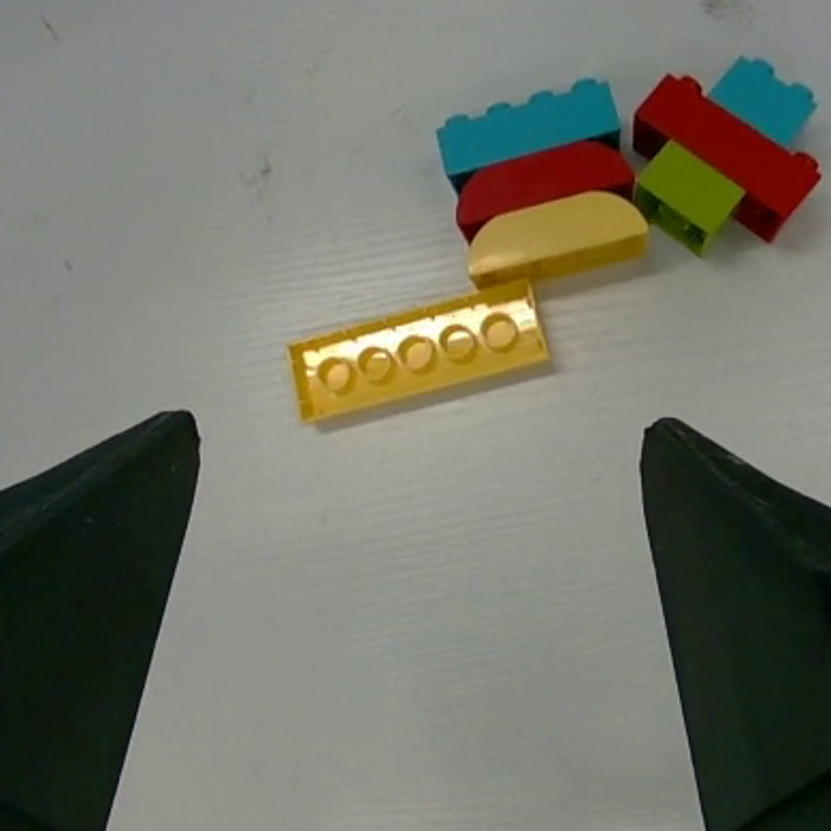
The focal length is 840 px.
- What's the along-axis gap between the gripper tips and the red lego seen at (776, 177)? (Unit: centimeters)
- 13 cm
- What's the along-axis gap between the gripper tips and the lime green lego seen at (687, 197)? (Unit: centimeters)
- 13 cm
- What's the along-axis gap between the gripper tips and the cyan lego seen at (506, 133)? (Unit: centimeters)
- 16 cm
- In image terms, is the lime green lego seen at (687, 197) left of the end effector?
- no
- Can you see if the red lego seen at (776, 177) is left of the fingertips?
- no
